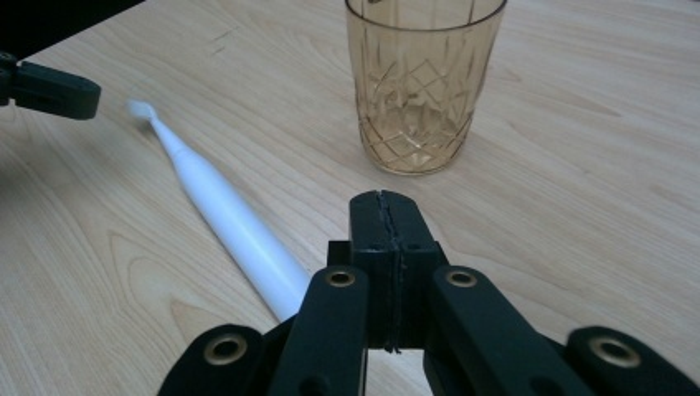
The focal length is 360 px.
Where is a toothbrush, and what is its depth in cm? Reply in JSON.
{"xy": [278, 276], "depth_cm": 18.2}
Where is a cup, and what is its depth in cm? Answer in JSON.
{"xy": [418, 40], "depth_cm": 16.0}
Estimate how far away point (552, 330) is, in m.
0.17
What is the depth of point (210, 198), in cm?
21.2
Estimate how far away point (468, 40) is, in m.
0.16
